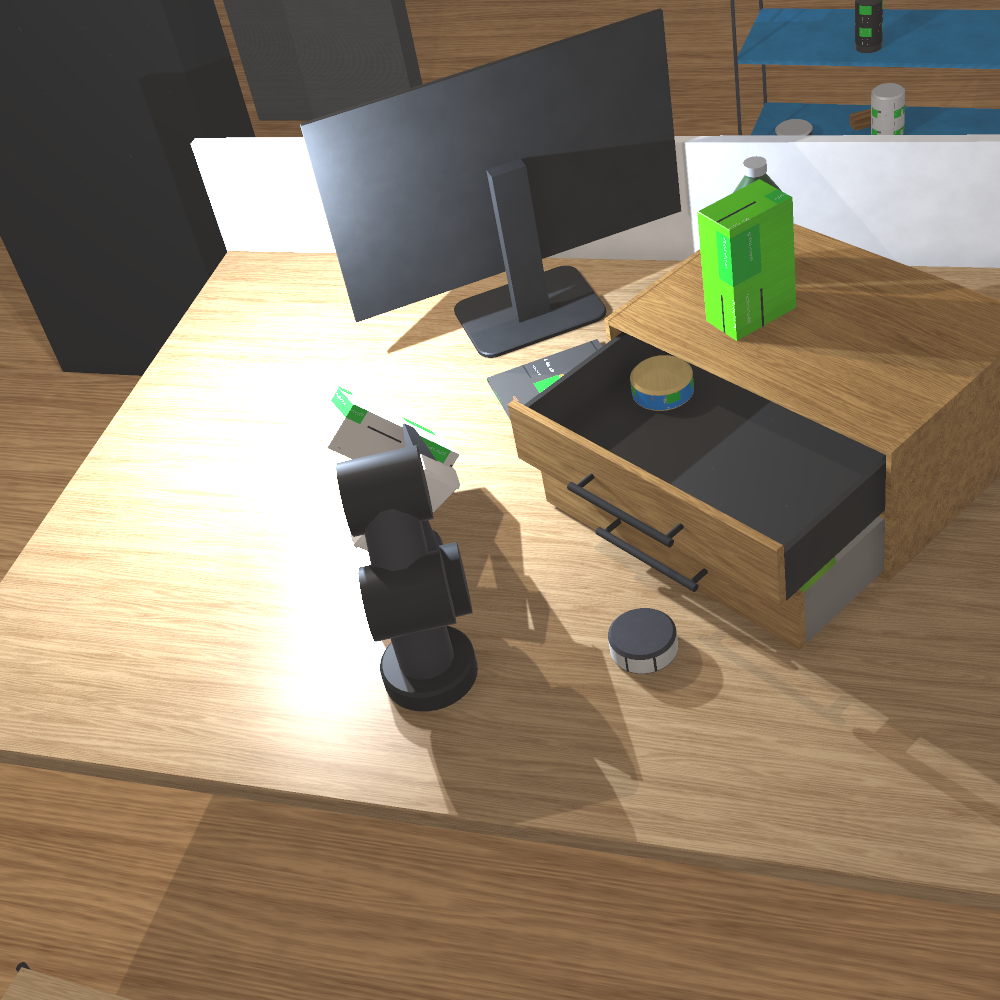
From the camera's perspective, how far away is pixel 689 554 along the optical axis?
1793 mm

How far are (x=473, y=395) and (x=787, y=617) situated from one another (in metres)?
0.70

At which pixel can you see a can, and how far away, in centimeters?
(662, 383), 198.7 centimeters

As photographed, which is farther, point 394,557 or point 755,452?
point 755,452

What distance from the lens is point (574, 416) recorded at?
6.594 ft

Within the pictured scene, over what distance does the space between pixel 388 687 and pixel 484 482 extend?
0.41 metres

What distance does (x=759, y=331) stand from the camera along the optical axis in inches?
75.80

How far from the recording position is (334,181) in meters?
2.15

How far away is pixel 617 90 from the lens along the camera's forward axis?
221.2cm

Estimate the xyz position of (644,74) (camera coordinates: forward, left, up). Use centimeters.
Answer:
(221.1, -21.6, 63.7)

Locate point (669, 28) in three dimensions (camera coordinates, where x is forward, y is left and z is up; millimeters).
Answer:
(5035, -578, 1608)

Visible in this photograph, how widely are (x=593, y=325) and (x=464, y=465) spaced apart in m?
0.36

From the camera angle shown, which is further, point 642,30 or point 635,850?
point 642,30

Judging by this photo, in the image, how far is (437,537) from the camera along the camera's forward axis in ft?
6.15

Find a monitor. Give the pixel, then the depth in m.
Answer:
[501,180], 2.208 m

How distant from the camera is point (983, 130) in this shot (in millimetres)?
3348

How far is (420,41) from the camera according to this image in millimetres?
5275

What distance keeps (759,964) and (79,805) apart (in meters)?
1.39

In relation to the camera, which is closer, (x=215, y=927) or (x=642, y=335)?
(x=642, y=335)
